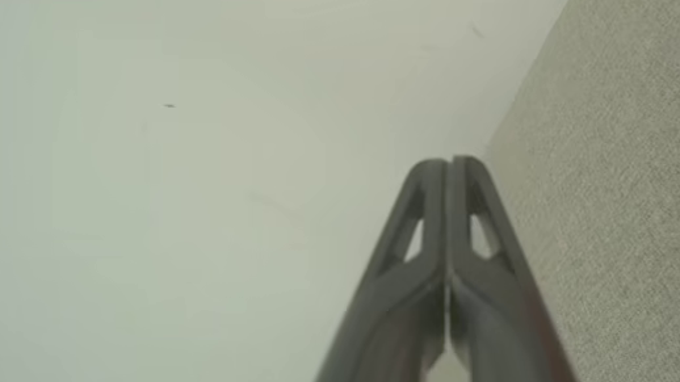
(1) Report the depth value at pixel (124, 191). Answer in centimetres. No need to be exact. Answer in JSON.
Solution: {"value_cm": 73}
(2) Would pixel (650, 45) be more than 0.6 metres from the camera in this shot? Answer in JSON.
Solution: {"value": false}
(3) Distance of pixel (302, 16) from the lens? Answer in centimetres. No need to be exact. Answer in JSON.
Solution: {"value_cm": 59}
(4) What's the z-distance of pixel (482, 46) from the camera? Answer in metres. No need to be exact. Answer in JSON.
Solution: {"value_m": 0.58}
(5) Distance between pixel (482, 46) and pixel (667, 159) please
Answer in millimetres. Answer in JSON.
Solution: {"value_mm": 360}
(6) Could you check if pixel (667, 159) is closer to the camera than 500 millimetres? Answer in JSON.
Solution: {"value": true}
